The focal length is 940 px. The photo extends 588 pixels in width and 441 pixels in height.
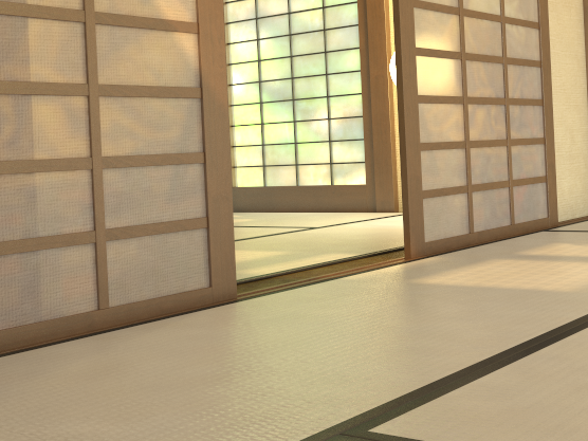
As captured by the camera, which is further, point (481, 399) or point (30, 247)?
point (30, 247)

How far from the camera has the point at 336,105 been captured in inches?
245

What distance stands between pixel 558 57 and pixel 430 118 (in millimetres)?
1511

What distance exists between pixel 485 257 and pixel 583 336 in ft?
4.65

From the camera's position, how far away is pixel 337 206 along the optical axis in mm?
6258

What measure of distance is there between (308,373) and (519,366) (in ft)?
1.27

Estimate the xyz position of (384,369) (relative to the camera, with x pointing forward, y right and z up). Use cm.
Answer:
(175, 17, -27)

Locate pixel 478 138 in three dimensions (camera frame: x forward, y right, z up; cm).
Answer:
(386, 77, 34)

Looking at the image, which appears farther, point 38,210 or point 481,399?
point 38,210

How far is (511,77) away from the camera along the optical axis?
410 centimetres

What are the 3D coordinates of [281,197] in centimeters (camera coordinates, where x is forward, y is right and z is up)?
(656, -8, 16)

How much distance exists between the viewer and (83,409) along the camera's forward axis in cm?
159

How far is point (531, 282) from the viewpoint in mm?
2694

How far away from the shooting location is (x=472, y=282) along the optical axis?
2757mm

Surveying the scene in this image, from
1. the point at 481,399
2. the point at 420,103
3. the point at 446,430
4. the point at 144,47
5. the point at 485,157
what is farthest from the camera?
the point at 485,157

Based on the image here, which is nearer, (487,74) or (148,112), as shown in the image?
(148,112)

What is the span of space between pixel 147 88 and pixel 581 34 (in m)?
3.24

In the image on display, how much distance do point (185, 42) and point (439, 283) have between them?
3.33ft

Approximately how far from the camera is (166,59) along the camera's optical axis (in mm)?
2510

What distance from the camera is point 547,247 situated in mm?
3534

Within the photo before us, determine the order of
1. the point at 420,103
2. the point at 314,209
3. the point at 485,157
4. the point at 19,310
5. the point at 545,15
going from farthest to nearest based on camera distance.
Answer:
1. the point at 314,209
2. the point at 545,15
3. the point at 485,157
4. the point at 420,103
5. the point at 19,310

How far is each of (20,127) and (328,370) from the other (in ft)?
3.08

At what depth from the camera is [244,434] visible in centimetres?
140
